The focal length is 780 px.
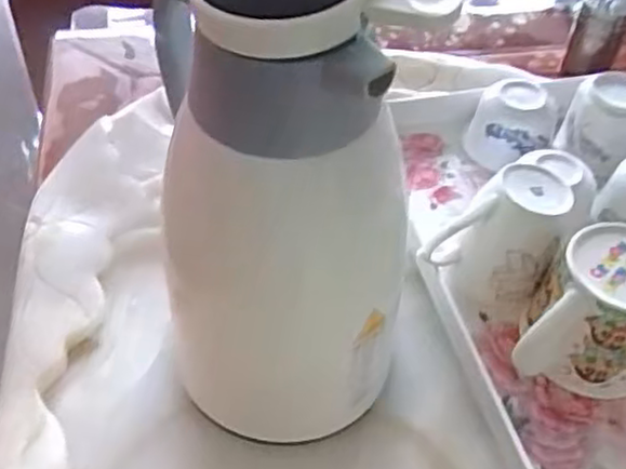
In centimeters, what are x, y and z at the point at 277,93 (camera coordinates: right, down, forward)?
(-1.5, -6.0, 33.4)

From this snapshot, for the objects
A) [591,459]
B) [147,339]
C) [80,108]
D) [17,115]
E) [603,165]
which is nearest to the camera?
[591,459]

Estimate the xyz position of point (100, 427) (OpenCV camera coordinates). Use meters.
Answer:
(-0.134, 0.121, 0.491)

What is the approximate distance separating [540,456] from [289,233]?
202 millimetres

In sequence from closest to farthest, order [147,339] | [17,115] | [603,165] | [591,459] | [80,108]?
[591,459]
[147,339]
[603,165]
[80,108]
[17,115]

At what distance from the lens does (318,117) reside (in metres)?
0.35

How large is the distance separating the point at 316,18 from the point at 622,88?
40.9cm

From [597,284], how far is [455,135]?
24.3cm

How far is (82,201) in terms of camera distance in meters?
0.61

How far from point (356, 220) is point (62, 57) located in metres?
0.46

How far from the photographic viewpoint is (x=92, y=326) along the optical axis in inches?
20.89

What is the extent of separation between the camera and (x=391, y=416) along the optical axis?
50.0cm

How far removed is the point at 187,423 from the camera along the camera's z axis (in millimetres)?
492

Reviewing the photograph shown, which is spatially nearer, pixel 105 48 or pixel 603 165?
pixel 603 165

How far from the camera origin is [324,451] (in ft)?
1.59

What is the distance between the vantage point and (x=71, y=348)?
21.01 inches

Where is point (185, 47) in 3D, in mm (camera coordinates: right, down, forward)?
(-70, -104, 432)

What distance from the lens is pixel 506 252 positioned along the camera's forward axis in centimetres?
51.1

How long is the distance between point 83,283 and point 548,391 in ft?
1.06

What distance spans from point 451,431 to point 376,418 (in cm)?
4.7

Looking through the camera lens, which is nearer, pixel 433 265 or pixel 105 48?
pixel 433 265

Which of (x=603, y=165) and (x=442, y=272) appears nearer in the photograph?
(x=442, y=272)

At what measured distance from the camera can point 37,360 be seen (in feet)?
1.66
